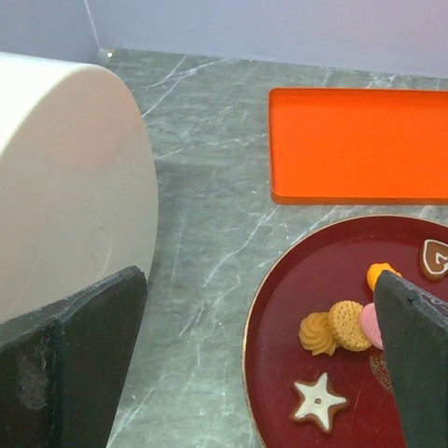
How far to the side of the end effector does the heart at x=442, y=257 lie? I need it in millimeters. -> 181 mm to the right.
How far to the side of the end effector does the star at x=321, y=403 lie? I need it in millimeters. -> 45 mm to the right.
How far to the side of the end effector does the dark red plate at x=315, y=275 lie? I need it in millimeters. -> 47 mm to the right.
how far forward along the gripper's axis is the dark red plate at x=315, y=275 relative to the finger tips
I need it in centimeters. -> 14.3 cm.
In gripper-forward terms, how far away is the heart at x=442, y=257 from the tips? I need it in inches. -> 6.4 in.
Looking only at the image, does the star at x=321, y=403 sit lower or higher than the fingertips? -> Lower.
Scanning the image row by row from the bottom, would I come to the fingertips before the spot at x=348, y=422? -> No.
